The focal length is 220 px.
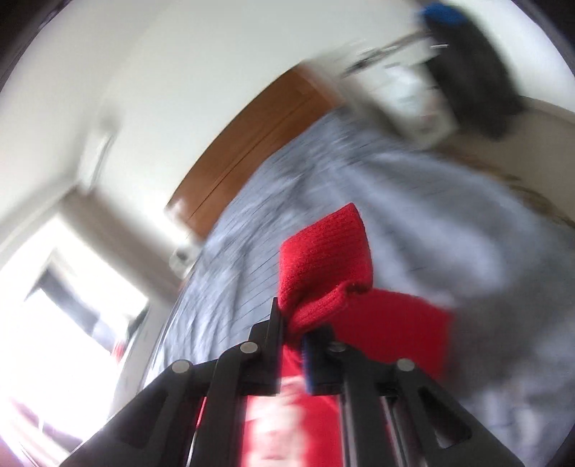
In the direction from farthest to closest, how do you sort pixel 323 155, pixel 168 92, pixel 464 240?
pixel 168 92, pixel 323 155, pixel 464 240

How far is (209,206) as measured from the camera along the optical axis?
178.1 centimetres

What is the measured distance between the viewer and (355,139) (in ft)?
3.037

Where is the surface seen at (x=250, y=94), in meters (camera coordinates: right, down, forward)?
(-0.292, -1.133, 1.351)

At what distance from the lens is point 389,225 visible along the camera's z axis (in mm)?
394

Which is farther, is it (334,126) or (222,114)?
(222,114)

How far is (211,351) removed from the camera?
0.583m

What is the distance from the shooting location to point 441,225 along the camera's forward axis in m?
0.287

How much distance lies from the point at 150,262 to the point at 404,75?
111.83 inches

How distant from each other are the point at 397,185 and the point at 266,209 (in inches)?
32.47

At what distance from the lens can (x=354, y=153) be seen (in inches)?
31.14

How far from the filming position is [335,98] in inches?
50.87

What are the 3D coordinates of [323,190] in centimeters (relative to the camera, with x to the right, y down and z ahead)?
(12.4, -20.4, 78.2)

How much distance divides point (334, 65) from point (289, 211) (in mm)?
1308

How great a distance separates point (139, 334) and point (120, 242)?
1029 millimetres

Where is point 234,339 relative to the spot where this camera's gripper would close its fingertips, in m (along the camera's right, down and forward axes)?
(-0.149, 0.213, 0.418)

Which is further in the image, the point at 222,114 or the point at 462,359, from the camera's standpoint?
the point at 222,114

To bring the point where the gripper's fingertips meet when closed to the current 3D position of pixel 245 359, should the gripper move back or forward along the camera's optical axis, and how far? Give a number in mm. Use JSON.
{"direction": "back", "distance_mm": 59}

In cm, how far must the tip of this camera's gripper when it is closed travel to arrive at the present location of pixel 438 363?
19.4

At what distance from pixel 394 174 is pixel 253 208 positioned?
0.945 metres

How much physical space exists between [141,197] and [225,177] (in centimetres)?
102.5

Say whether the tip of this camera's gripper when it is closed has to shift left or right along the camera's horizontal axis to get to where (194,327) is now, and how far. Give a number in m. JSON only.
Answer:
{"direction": "left", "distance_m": 0.394}

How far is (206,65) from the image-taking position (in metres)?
1.192

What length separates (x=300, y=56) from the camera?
1.186m

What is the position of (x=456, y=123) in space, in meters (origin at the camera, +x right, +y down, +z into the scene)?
(1.187, -0.878, 1.059)

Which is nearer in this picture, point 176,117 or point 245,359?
point 245,359

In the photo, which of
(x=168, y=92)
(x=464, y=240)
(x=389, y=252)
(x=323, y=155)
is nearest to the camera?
(x=464, y=240)
